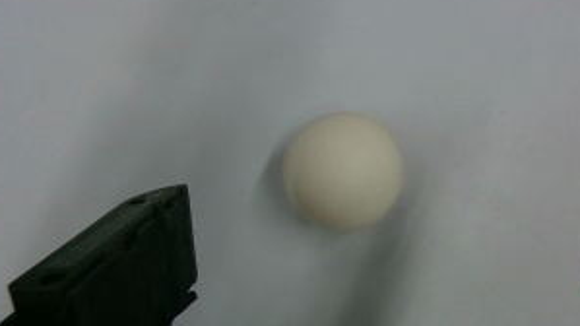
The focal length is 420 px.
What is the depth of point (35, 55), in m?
0.161
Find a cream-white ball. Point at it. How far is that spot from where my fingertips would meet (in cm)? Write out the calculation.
Where the fingertips would meet: pixel (389, 216), depth ≈ 11.4 cm
Cream-white ball: pixel (344, 171), depth ≈ 12.4 cm
Forward = object depth − fingertip depth = 12.4 − 11.4 = 1.0 cm
Right of the fingertips ≈ -1.2 cm
Down from the fingertips ≈ -1.2 cm
Distance = √(forward² + right² + down²) = √(1.0² + (-1.2)² + (-1.2)²) = 2.0 cm
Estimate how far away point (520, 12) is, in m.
0.171
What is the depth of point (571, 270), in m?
0.161
